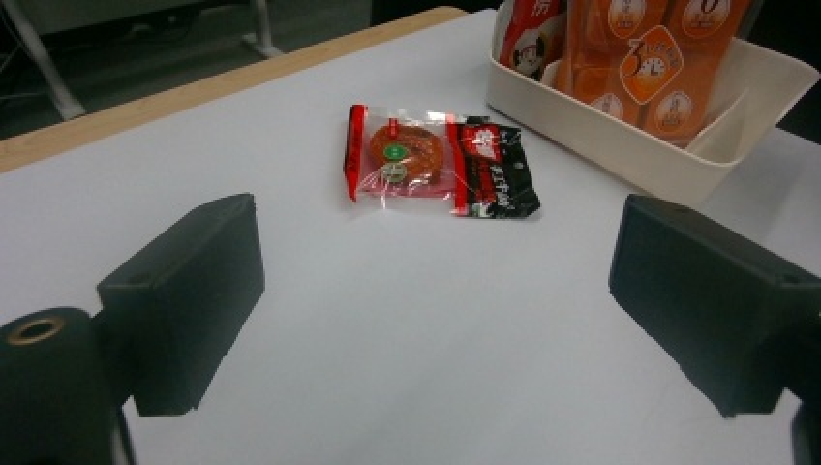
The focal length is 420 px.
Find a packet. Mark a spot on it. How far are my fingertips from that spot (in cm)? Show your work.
Where the fingertips would meet: pixel (429, 214), depth ~ 10.8 cm
Packet: pixel (421, 154), depth ~ 33.3 cm
Ahead = object depth - fingertip depth = 33.3 - 10.8 = 22.5 cm
Right of the fingertips ~ 0.4 cm
Down from the fingertips ~ -5.8 cm
Total distance = sqrt(ahead**2 + right**2 + down**2) = sqrt(22.5**2 + 0.4**2 + (-5.8)**2) = 23.2 cm
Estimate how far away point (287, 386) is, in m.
0.221
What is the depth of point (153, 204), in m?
0.297
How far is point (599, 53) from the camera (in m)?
0.341
